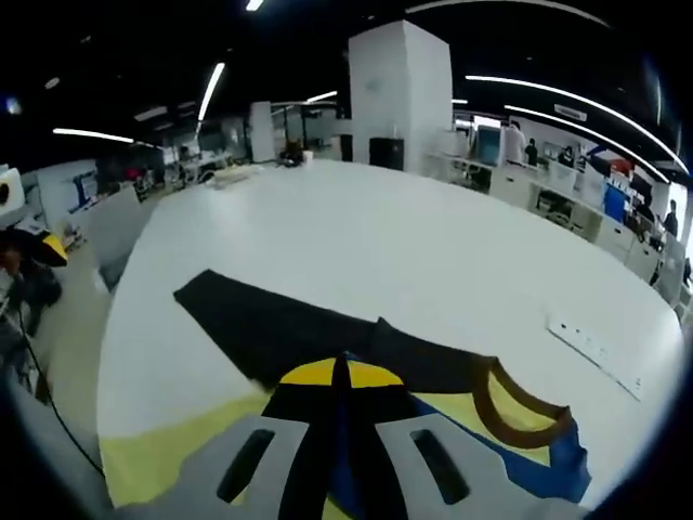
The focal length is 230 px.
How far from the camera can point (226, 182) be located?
1010mm

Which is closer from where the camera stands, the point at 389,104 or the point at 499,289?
the point at 499,289

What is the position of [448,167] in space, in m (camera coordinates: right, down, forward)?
(1.497, -1.324, 2.787)

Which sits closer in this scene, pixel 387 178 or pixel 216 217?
pixel 216 217

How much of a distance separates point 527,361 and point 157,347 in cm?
46.6

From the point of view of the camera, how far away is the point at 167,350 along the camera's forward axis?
0.704ft

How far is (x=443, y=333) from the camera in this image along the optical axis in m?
0.24

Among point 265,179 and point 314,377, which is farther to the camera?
point 265,179

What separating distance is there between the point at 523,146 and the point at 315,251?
444.4cm

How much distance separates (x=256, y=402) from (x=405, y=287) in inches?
9.55

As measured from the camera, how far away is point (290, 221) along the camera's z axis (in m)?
0.54

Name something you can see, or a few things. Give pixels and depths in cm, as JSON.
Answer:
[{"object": "black sheet", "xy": [270, 321], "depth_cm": 26.6}]

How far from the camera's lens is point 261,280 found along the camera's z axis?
13.55 inches

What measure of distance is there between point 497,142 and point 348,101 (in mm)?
2156

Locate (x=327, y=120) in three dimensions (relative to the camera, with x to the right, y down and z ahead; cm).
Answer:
(-46.5, -440.0, 620.5)

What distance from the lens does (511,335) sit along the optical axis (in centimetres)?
22.2

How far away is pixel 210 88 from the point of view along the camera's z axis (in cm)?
342.1

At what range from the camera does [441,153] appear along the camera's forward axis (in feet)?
7.10
